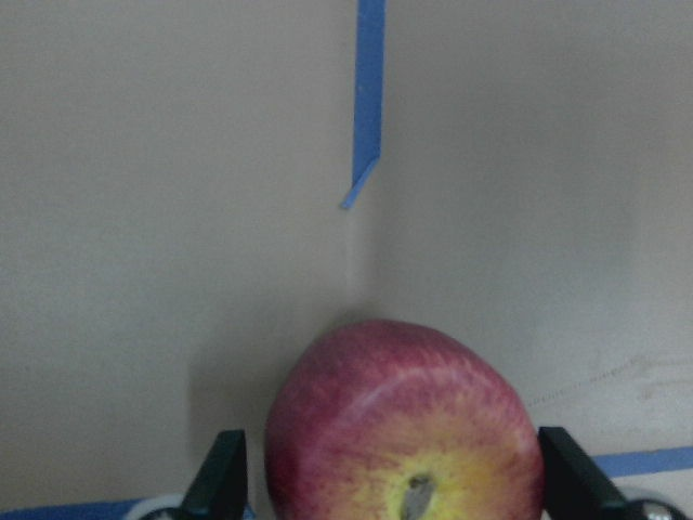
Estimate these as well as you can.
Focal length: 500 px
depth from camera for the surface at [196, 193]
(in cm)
16.2
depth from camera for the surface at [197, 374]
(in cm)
16.5
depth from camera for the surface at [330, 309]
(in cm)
17.4
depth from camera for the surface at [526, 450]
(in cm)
13.1
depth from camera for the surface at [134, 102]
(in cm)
15.7
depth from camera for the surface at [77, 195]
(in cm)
15.5
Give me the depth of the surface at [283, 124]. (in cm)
16.7
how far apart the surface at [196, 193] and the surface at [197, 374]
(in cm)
5.9
